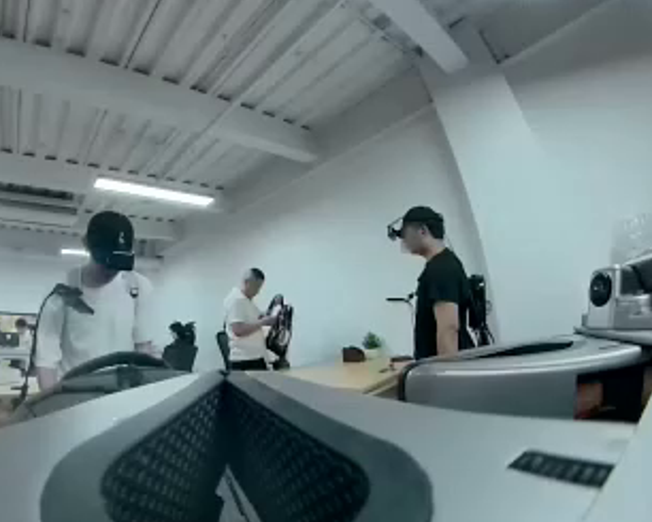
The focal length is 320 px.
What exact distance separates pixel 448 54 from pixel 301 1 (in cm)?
109.6

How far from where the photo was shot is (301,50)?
2.147m

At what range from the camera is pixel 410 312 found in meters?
2.813

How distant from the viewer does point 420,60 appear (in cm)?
243.7

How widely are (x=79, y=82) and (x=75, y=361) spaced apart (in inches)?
71.19

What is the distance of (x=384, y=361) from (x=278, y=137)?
7.139 ft

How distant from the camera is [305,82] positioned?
8.344ft

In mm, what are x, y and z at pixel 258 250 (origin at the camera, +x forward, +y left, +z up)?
(3866, 802, 120)

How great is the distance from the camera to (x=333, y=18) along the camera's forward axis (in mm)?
1899

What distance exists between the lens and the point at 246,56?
6.612ft

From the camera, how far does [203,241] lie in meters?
4.573

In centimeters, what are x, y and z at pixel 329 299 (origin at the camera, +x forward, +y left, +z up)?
(328.5, -3.7, -38.1)

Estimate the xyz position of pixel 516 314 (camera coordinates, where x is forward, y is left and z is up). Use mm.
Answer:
(2123, -1252, -366)

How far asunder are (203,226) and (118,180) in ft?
7.230

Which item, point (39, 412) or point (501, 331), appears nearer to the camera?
point (39, 412)

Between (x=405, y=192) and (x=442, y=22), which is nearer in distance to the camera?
(x=442, y=22)

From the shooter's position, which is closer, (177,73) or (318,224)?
(177,73)

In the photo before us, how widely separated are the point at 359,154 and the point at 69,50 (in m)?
2.638

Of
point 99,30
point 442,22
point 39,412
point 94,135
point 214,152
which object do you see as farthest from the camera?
point 214,152

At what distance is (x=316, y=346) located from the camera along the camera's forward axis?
3369 millimetres

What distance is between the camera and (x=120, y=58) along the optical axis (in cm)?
166.9

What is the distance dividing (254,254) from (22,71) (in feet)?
10.150

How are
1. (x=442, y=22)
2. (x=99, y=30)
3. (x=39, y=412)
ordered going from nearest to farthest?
(x=39, y=412)
(x=99, y=30)
(x=442, y=22)
